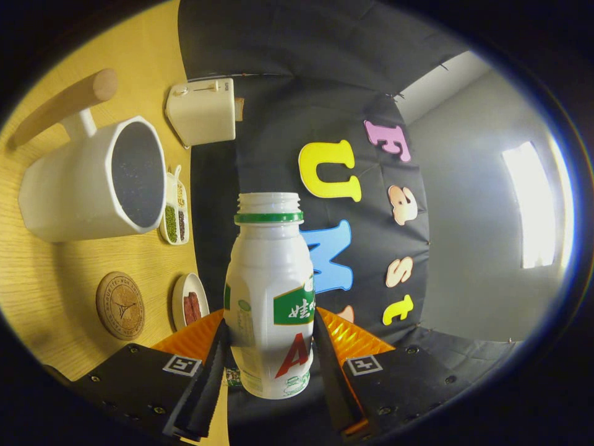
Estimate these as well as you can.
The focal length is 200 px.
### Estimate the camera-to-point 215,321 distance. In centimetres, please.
~10.9 centimeters.

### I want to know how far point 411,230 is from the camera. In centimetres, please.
~105.1 centimeters.

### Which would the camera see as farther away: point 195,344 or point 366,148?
Point 366,148.

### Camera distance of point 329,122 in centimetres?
~97.2 centimeters.

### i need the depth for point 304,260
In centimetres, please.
~10.9 centimeters.

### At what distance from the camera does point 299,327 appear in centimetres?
~10.0 centimeters.

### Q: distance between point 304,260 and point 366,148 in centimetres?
~111.2 centimeters.

